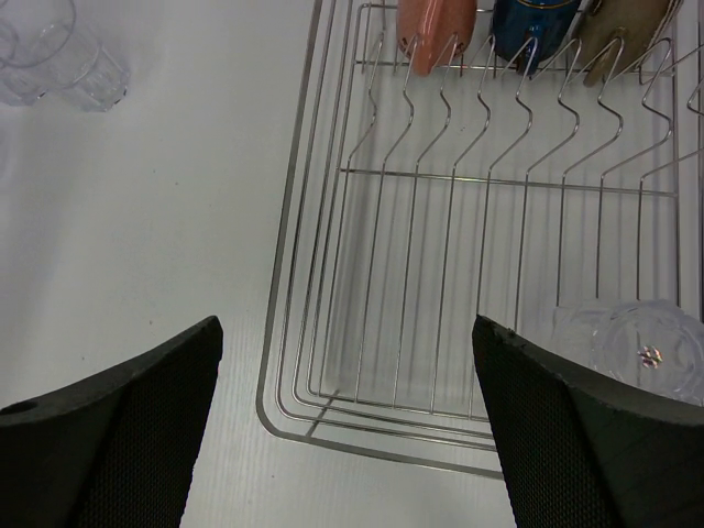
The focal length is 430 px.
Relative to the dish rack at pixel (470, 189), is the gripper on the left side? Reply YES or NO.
YES
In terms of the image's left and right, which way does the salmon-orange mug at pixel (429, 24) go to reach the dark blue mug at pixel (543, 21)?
right
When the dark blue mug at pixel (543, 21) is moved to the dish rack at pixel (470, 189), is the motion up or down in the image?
down
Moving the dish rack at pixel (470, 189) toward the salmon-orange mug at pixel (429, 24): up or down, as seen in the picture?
up
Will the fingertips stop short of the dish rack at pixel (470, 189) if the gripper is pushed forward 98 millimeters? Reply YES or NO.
YES
